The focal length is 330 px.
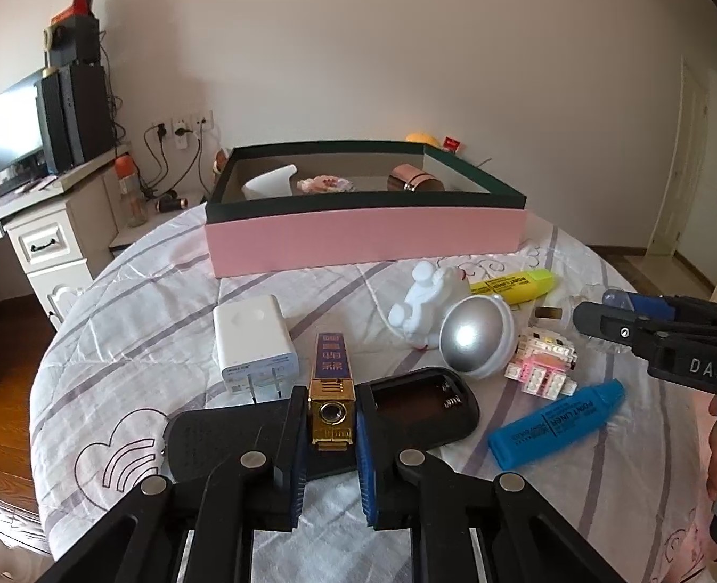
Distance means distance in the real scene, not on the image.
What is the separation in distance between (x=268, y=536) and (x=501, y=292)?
207 mm

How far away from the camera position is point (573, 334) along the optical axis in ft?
0.62

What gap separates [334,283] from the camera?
0.24 meters

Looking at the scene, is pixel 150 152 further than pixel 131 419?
Yes

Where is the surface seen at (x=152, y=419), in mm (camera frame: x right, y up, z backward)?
(-101, -63, -130)

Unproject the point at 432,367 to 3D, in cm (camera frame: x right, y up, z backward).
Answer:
(3.8, -3.8, -16.2)

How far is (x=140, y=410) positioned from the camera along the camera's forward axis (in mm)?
133

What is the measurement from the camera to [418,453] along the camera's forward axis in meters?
0.08

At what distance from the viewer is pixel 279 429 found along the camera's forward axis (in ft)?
0.28

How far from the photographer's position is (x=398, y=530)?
0.10 meters

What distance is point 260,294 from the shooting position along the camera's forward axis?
0.22 meters

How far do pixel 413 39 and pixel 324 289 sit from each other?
1.36m

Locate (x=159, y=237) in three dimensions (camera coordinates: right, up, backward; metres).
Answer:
(-0.201, 0.058, -0.288)

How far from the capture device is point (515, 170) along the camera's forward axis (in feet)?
4.98

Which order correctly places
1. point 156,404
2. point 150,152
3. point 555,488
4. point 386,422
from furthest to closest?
1. point 150,152
2. point 156,404
3. point 555,488
4. point 386,422

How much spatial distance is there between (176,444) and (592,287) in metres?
0.34

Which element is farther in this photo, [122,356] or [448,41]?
[448,41]

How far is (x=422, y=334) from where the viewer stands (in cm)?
17.7

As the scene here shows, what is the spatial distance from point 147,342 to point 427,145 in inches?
17.23

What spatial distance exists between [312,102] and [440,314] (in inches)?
49.36

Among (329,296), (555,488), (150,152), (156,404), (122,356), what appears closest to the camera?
(555,488)

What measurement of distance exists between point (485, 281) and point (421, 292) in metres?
0.09

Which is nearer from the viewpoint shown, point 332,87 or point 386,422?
point 386,422
